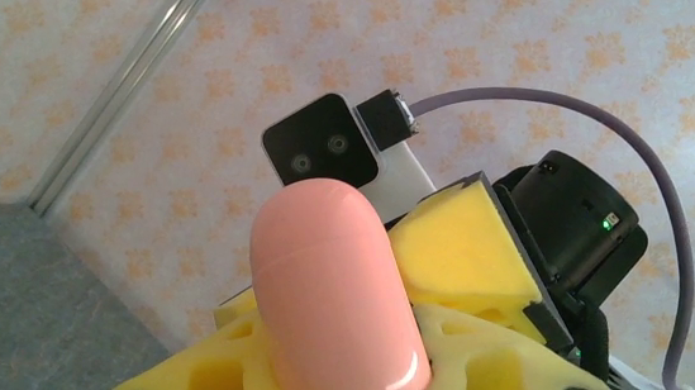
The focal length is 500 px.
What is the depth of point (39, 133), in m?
0.750
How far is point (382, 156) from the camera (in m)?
0.211
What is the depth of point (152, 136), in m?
0.810
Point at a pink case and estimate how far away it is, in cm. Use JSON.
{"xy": [346, 343], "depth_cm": 6.3}
